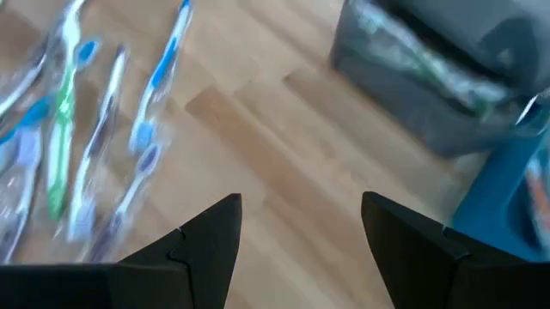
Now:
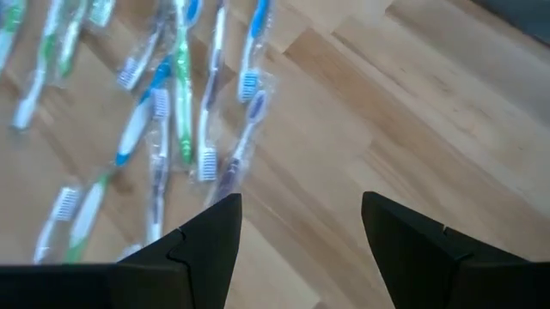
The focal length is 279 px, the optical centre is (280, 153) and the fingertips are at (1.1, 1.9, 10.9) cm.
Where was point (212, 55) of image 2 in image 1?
[104, 101]
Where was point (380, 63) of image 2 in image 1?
[276, 126]
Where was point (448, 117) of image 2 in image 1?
[331, 177]
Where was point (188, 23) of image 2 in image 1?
[79, 65]
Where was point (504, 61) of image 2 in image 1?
[372, 132]
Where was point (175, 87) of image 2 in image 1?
[52, 131]
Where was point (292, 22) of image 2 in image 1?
[196, 78]
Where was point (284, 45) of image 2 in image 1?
[186, 99]
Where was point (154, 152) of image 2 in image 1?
[9, 205]
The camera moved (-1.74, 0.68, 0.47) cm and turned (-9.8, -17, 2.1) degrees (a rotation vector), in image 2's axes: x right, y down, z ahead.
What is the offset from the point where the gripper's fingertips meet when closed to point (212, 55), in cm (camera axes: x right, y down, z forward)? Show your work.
Same point in image 1: (104, 101)
Lens distortion: small, but the parallax is too slight for a reliable depth
Depth by eye ≈ 26.3 cm
Right of the camera = (x - centre x) × depth / focal length = (212 - 280) × 26.3 / 279 = -6.4 cm
Down from the camera = (y - centre y) × depth / focal length = (55 - 153) × 26.3 / 279 = -9.2 cm
From the fingertips = (right, down, depth) - fingertips = (-6.4, -9.2, 26.3) - (1.1, 1.9, 10.9) = (-7.5, -11.1, 15.4) cm
Would closing now pinch that exact spot? no
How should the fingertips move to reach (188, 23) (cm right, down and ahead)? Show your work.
Same point in image 1: (79, 65)
Lens distortion: small, but the parallax is too slight for a reliable depth
Depth by eye ≈ 27.4 cm
Right of the camera = (x - centre x) × depth / focal length = (188 - 280) × 27.4 / 279 = -9.0 cm
Down from the camera = (y - centre y) × depth / focal length = (23 - 153) × 27.4 / 279 = -12.8 cm
From the fingertips = (right, down, depth) - fingertips = (-9.0, -12.8, 27.4) - (1.1, 1.9, 10.9) = (-10.1, -14.7, 16.5) cm
Would closing now pinch that exact spot? no
